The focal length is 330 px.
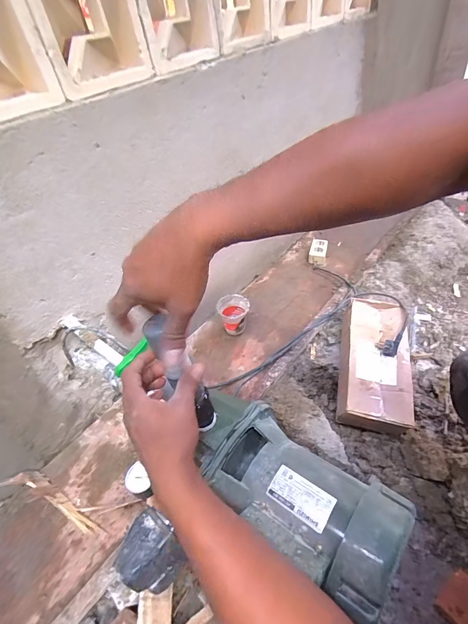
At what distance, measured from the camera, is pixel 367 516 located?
15.02 inches

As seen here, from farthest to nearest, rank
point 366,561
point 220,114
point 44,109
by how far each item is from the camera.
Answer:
point 220,114 > point 44,109 > point 366,561

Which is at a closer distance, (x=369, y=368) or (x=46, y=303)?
(x=46, y=303)

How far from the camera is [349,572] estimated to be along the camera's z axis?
341 millimetres

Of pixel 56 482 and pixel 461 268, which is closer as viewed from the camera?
pixel 56 482

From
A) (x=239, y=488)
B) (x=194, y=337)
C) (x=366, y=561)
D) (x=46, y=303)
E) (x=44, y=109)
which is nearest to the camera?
(x=366, y=561)

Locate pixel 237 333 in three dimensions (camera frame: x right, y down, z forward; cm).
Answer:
(1.0, 6.4, 96.1)

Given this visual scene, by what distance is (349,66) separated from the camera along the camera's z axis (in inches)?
44.44

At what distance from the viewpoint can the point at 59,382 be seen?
751 millimetres

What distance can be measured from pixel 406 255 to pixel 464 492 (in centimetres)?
78.5

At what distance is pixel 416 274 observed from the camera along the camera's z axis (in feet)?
3.77

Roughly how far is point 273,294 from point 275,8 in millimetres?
757

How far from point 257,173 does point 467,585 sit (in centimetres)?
76.4

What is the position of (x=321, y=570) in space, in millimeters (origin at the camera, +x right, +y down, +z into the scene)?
(94, 278, 349)

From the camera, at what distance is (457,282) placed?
45.70 inches

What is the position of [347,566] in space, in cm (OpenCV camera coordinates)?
(11.8, 26.6, 34.0)

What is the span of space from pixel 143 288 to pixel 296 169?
0.17 m

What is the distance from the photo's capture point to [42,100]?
55.8cm

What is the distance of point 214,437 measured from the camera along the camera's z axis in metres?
0.46

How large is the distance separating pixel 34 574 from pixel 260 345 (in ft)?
2.27

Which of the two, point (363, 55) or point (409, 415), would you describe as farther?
point (363, 55)

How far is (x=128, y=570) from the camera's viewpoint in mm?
413

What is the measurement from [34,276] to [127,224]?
8.48 inches
